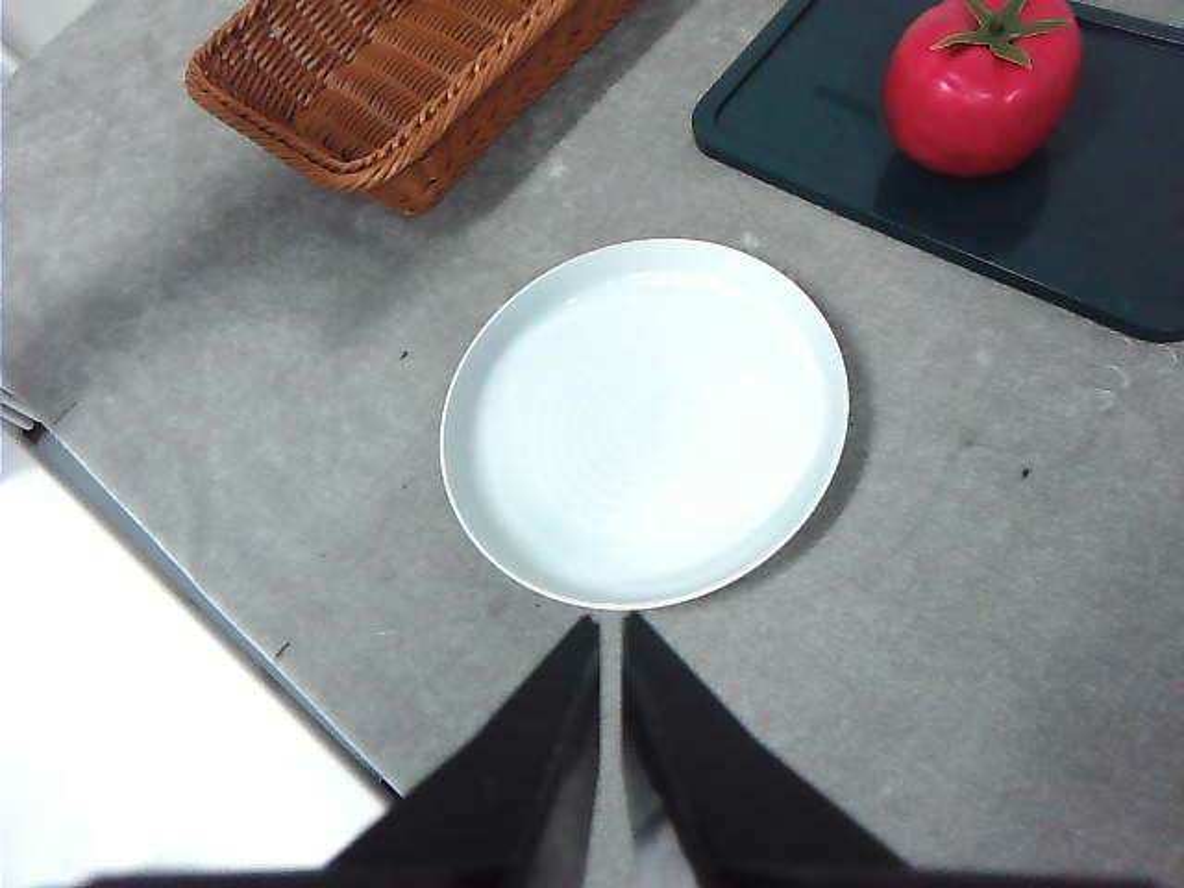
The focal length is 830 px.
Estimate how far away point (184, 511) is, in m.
0.432
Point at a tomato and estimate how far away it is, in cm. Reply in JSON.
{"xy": [981, 87], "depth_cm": 34.6}
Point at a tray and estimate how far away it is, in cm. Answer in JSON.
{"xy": [1110, 206], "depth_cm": 37.2}
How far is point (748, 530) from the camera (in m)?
0.349
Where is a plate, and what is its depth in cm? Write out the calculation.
Location: (646, 419)
Edge pixels: (457, 518), (831, 331)
Size in the image = sqrt((831 - 457)**2 + (518 - 331)**2) = 418 px
True size ~ 18.5 cm
Depth = focal length * true size / size in the image = 830 * 18.5 / 418 = 36.7 cm
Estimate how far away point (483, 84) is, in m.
0.430
